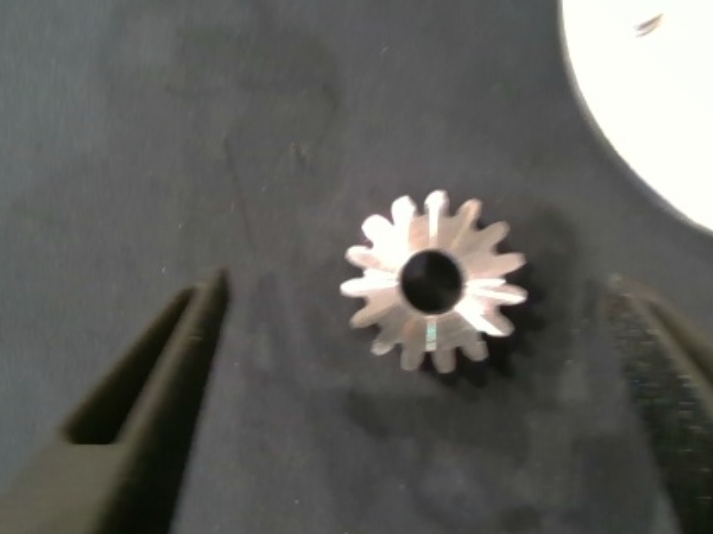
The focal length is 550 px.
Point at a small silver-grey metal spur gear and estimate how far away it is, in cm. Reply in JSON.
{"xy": [455, 311], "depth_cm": 14.1}
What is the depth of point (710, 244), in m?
0.147
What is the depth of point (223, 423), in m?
0.162
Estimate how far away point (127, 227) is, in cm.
16.1
